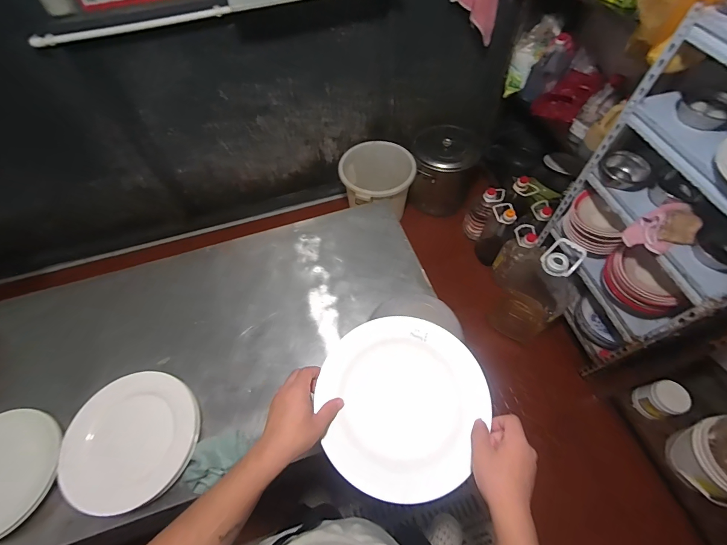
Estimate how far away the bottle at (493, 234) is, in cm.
172.2
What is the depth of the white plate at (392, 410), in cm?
55.6
